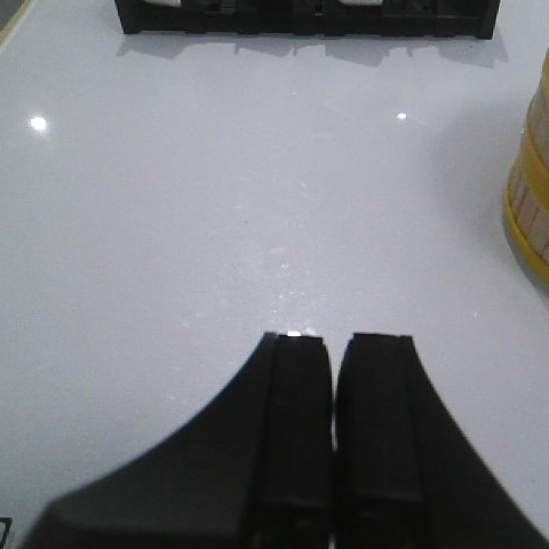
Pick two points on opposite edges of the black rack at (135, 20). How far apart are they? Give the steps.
Real size: about 40.0 cm
Edges: (120, 19), (495, 19)
Size in pixels = 495 - 120 = 375 px
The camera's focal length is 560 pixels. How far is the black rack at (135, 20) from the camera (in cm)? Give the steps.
Distance = focal length * real size / size in pixels = 560 * 40.0 / 375 = 59.7 cm
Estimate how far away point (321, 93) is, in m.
0.55
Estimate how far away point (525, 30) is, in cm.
63.2
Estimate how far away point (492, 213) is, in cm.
44.4
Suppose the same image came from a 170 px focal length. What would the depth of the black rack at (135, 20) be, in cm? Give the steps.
Distance = focal length * real size / size in pixels = 170 * 40.0 / 375 = 18.1 cm
